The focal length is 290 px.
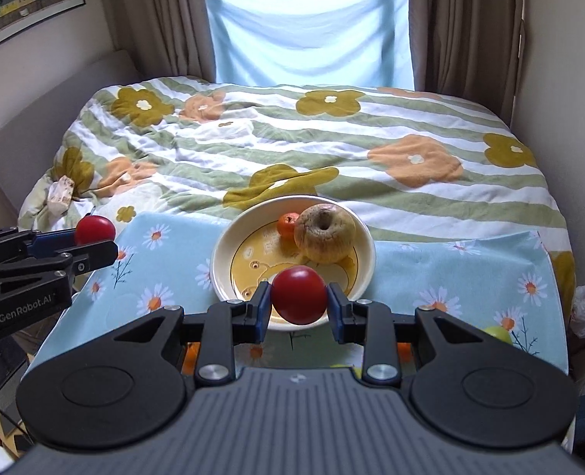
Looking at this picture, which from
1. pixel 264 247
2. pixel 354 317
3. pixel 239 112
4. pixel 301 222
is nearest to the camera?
pixel 354 317

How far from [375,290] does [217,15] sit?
5.428 feet

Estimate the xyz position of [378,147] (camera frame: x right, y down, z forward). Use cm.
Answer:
(26.9, -27.8, 83.5)

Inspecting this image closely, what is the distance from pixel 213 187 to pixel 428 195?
0.595 meters

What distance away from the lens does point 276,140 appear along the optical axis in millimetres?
929

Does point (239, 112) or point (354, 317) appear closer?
point (354, 317)

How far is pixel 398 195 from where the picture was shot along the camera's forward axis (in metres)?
0.683

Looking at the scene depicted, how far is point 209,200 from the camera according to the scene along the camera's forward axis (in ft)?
2.486

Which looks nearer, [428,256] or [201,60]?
[428,256]

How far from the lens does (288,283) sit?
0.135m

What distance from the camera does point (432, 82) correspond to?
116.4 centimetres

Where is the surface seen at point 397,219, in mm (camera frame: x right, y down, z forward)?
(244, -41, 638)

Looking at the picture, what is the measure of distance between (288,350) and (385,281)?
5.60 inches

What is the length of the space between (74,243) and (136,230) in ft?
0.998

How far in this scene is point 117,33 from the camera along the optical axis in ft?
3.779

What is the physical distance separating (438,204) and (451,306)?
0.421m

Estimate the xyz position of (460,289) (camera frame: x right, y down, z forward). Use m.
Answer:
(0.208, 0.068, 0.311)

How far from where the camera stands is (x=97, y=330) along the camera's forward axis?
328 millimetres

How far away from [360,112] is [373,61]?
0.584 metres

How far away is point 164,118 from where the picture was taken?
43.85 inches

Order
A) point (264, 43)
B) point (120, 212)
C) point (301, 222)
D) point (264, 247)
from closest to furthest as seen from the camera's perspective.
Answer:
point (301, 222) → point (264, 247) → point (120, 212) → point (264, 43)

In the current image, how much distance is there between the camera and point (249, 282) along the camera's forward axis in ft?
1.162

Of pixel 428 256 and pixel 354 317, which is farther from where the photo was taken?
pixel 428 256
